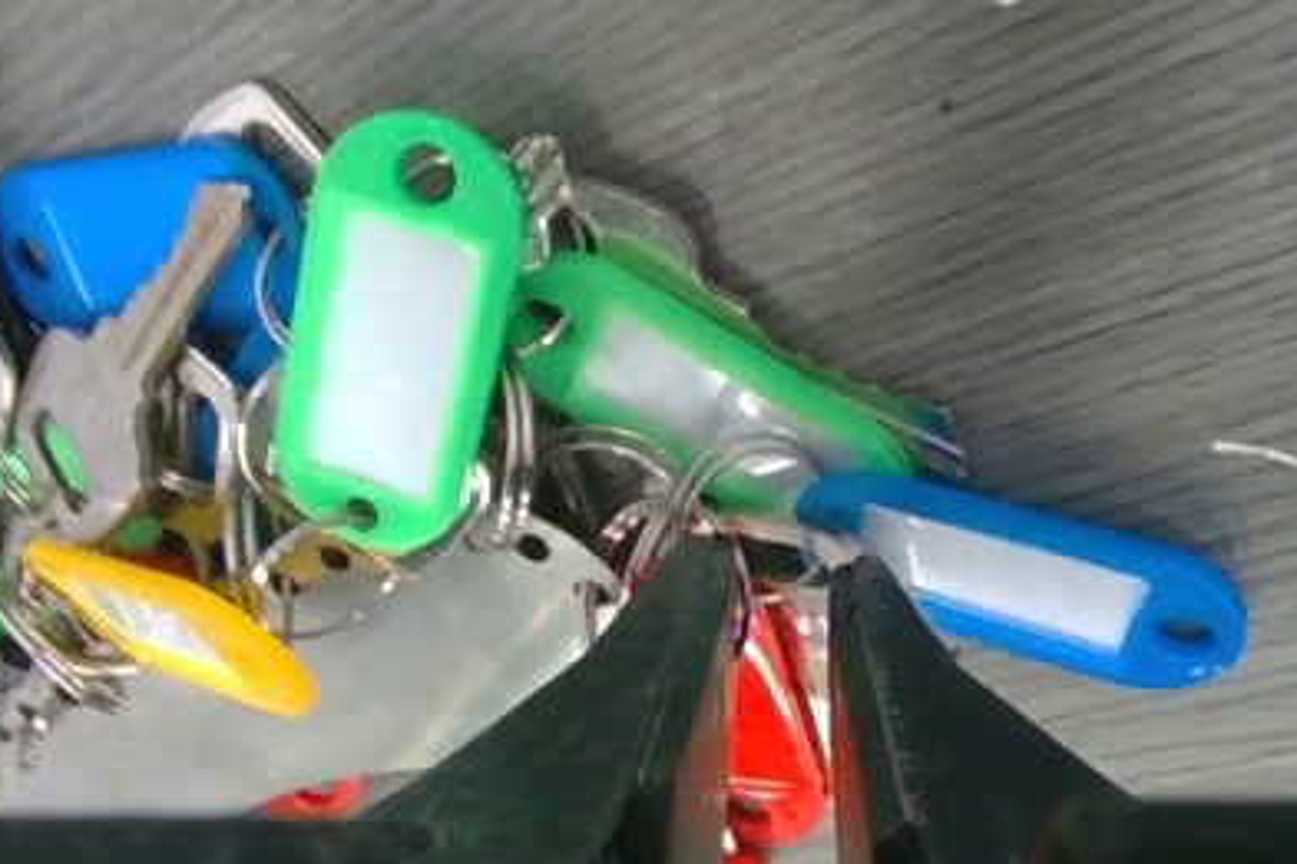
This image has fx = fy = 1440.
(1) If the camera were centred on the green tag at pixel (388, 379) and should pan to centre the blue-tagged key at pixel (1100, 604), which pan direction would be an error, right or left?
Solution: left
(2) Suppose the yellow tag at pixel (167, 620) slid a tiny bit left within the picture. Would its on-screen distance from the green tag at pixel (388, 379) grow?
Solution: yes
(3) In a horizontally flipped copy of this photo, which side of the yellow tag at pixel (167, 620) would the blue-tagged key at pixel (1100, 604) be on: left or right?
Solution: left
